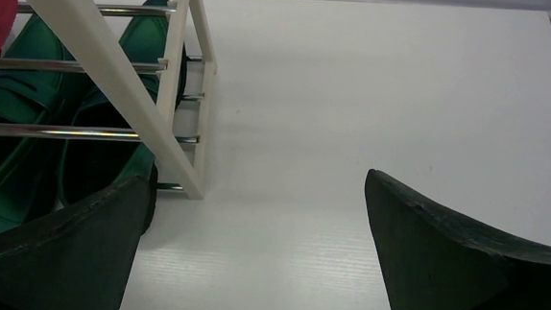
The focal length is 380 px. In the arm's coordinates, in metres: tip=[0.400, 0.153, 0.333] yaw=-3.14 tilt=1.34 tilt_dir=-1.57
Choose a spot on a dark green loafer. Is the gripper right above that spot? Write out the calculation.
Dark green loafer: at (8, 173)
Where the gripper would land: (266, 271)
Error right in the picture ≈ -0.237 m
Error up in the picture ≈ 0.073 m
Picture right, in the arm's axes = (cos(yaw), sin(yaw)) = (cos(-3.14), sin(-3.14)) = (-1.000, -0.002)
Picture up, in the arm's axes = (-sin(yaw), cos(yaw)) = (0.002, -1.000)
Move = error right * picture right + error up * picture up = -0.237 * (-1.000, -0.002) + 0.073 * (0.002, -1.000) = (0.237, -0.073) m
New position = tip + move = (0.400, 0.153) + (0.237, -0.073) = (0.637, 0.080) m
Length of the move = sqrt(0.237^2 + (-0.073)^2) = 0.248 m
Lined up (within 0.02 m)? 0.248 >= 0.02, so no
